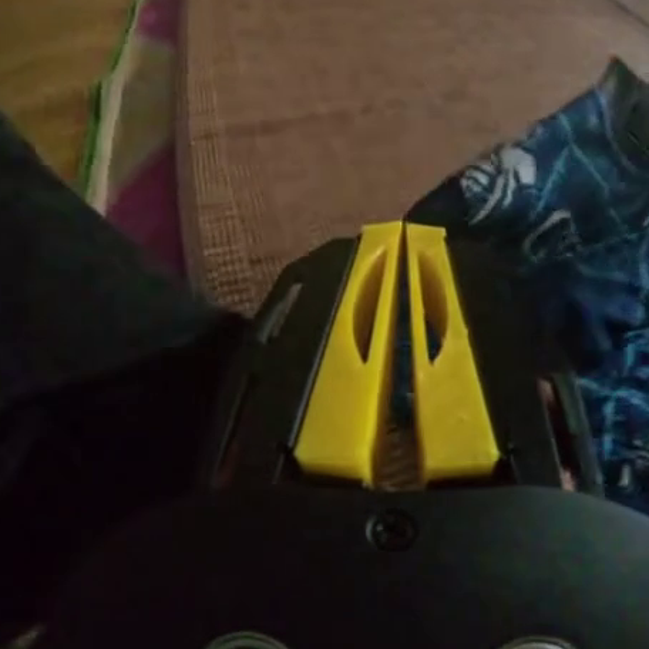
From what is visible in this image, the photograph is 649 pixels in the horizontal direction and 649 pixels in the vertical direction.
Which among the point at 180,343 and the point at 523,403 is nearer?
the point at 523,403

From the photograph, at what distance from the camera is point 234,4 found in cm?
43.4

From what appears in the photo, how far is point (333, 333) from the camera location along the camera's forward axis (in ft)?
0.291

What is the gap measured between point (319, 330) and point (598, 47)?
2.452 ft

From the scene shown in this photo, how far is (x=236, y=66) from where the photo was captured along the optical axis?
1.225 ft

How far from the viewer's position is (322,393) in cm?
7.9

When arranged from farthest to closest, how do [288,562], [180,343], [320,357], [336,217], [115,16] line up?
[115,16], [336,217], [180,343], [320,357], [288,562]

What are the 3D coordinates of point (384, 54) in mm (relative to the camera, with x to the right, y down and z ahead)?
(62, -316, 396)

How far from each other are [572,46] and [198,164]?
23.86 inches

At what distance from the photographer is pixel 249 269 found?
280mm

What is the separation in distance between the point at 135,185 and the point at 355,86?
242 millimetres

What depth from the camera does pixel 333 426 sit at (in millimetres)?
74

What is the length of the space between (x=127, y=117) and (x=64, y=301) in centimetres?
34.9

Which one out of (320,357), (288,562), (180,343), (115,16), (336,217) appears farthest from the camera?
(115,16)

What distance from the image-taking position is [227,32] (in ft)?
1.320

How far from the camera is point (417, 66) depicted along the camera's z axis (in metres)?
0.390

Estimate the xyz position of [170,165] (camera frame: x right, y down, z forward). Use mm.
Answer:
(-147, -136, 339)

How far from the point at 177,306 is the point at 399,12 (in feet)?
1.823

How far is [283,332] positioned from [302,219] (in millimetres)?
223

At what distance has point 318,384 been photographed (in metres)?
0.081

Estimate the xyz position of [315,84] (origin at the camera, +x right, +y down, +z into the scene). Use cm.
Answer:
(-1.8, -24.3, 36.5)

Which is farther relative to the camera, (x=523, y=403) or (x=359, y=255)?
(x=359, y=255)

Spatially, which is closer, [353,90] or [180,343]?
[180,343]
